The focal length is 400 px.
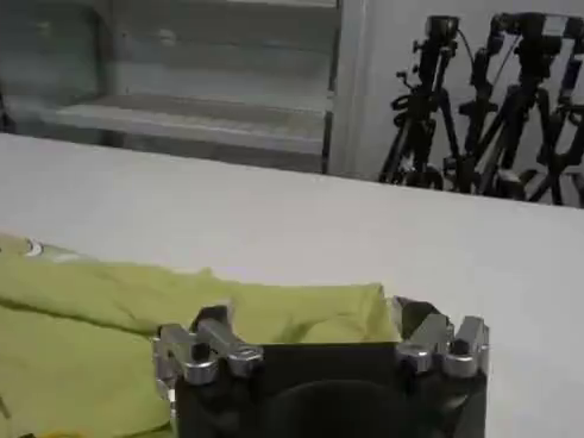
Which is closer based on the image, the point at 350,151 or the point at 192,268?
the point at 192,268

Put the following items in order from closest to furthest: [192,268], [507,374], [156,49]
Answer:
1. [507,374]
2. [192,268]
3. [156,49]

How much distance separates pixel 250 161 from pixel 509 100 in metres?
0.881

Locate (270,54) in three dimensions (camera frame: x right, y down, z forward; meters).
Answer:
(-0.073, -0.564, 1.363)

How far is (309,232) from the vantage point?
0.453 m

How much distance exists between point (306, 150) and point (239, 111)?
0.406m

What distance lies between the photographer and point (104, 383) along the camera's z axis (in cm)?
24.8

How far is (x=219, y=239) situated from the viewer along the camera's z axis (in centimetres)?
43.0

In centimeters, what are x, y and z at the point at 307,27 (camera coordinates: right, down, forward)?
(5.2, -62.7, 130.2)

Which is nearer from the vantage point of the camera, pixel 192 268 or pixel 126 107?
pixel 192 268

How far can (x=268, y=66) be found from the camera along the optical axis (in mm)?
1379

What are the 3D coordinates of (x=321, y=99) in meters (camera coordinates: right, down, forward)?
(0.105, -0.416, 1.379)

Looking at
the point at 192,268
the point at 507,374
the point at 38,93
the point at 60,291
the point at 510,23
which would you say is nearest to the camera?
the point at 507,374

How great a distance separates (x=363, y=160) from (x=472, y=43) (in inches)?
22.00

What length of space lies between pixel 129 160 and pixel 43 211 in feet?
0.673

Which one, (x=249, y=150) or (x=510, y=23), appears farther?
(x=249, y=150)

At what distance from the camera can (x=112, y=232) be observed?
1.422ft

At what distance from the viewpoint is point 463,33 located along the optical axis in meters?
1.362

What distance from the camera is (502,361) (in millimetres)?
280

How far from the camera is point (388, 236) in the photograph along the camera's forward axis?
45.6cm

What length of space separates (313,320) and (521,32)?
106.2cm

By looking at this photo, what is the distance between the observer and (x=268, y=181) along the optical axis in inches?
23.57

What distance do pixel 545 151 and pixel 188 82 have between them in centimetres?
122.2
